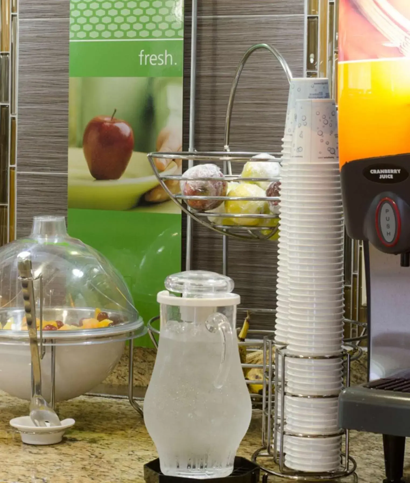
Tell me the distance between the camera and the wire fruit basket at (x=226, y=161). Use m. 2.0
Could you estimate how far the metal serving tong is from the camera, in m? 1.8
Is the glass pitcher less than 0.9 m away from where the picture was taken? No.
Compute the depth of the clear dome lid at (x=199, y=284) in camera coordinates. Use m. 1.6
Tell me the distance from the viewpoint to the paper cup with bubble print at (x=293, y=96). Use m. 1.7
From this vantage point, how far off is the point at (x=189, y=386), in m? 1.6
